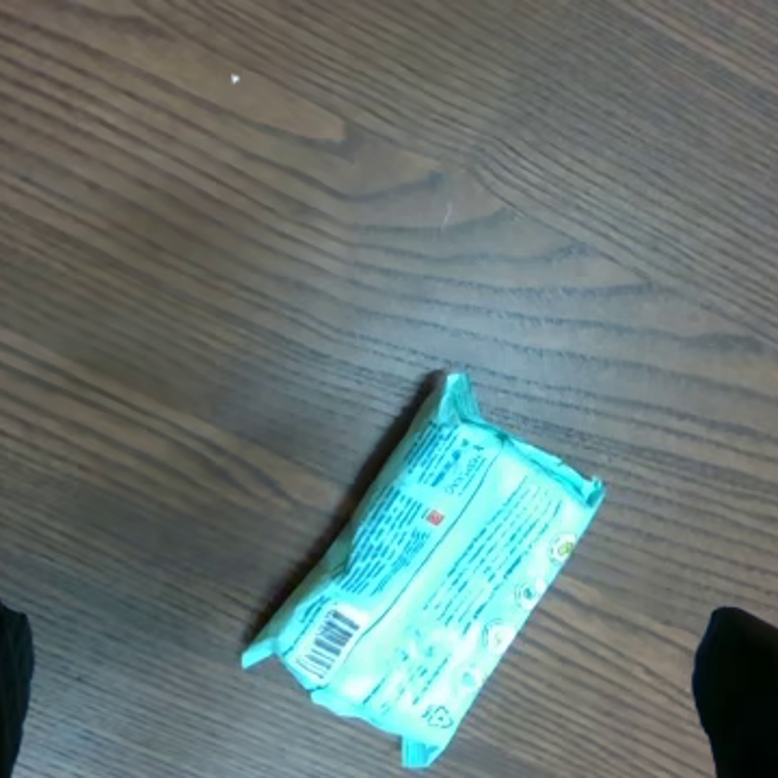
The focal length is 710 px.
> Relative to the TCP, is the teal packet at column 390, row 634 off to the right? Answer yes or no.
yes
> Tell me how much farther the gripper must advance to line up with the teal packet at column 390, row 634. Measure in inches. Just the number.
4.4
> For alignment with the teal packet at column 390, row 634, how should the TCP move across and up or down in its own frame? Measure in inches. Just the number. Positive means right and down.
[0.5, 4.4]
